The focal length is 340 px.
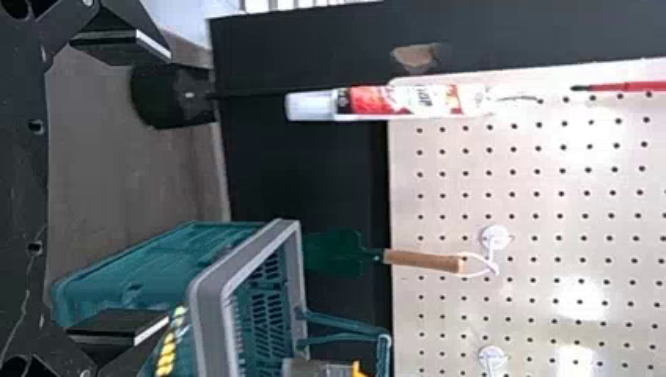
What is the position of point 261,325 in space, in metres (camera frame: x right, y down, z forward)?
(-0.098, 0.190, 0.464)

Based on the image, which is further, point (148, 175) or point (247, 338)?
point (247, 338)

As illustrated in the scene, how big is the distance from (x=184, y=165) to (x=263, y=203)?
0.443ft

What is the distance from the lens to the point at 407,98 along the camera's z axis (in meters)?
0.352

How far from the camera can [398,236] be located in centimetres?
47.5

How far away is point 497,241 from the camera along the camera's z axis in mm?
446

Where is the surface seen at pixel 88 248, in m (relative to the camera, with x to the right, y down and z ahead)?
(-0.223, 0.056, 0.307)

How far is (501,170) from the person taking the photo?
0.435m

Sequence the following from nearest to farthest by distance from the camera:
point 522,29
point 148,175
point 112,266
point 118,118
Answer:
point 112,266 → point 118,118 → point 148,175 → point 522,29

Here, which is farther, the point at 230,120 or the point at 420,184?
the point at 230,120

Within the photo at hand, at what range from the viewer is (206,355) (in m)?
0.255

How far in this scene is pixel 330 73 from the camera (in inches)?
19.53

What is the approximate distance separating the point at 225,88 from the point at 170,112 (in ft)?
0.406

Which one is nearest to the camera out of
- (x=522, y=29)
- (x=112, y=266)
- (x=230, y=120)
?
(x=112, y=266)

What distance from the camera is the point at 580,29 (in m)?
0.437

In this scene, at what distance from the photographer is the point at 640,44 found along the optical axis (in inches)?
16.94

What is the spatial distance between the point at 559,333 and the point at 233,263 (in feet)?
1.456

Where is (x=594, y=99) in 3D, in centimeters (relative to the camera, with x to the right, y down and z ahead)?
(31.4, -10.5, 40.4)

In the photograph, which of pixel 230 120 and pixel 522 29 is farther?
pixel 230 120

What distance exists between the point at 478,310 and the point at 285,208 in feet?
1.038

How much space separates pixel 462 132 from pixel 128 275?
0.399 metres

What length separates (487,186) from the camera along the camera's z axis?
17.39 inches

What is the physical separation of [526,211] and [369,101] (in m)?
0.258
